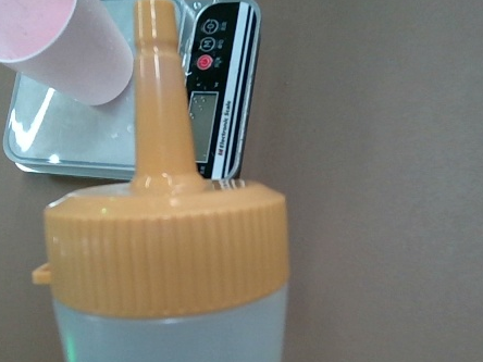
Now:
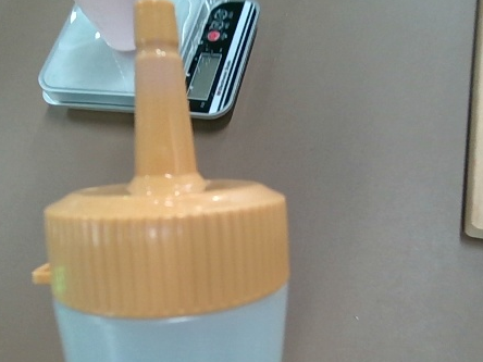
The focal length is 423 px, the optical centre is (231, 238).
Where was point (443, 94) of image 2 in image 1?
out of view
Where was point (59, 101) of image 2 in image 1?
[34, 167]
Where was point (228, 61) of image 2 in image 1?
[228, 101]
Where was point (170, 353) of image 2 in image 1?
moved
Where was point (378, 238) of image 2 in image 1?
[430, 341]
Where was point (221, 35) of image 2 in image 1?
[214, 60]
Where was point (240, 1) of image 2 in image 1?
[234, 2]
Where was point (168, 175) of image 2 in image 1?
moved
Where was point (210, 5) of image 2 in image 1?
[195, 12]
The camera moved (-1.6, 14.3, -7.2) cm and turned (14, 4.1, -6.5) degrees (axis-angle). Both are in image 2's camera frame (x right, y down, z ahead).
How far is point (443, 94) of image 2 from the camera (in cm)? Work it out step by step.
In image 1: out of view, so can't triangulate
Depth by eye ≈ 36.2 cm
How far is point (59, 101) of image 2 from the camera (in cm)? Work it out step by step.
In image 1: (34, 167)
Lens distortion: small
With the camera's turn undone = (34, 167) rotated by (-14, -4.1, 6.5) degrees = (3, 246)
Shift in y = 246 - 101 = 145 px
Pixels from centre = 246 - 238 = 8 px
Depth = (focal length * move down - pixels from centre * move ahead) / shift = (423 * 14.3 - 8 * (-7.2)) / 145 = (6048.9 - (-57.6)) / 145 = 6106.5 / 145 = 42.1 cm
